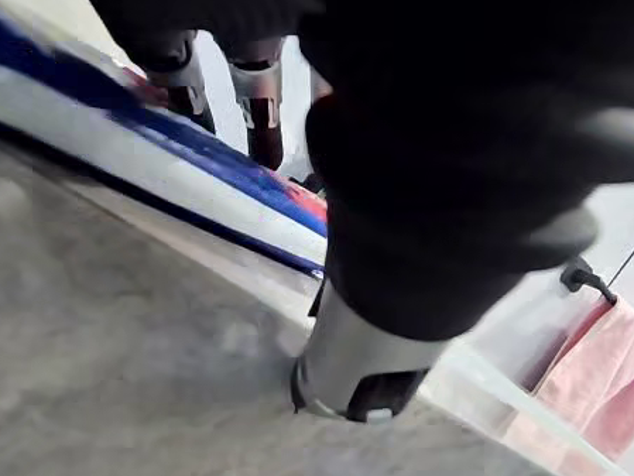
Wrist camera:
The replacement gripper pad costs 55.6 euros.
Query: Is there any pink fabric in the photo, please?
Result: Yes, there is some pink fabric in the photo.
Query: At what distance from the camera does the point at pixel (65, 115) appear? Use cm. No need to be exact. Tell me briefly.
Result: Maybe 8cm.
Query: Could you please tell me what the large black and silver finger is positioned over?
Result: It is positioned over a mottled grey surface.
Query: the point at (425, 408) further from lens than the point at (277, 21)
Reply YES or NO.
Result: YES
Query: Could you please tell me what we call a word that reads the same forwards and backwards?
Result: A palindrome
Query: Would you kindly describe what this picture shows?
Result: A close-up view shows black and silver robotic fingers above a grey surface, with a long blue and white item behind them and pink fabric at the right.
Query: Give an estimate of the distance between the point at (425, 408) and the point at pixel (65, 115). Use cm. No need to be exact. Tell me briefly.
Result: 11cm
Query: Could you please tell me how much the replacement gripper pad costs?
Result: The replacement gripper pad costs 55.6 euros.
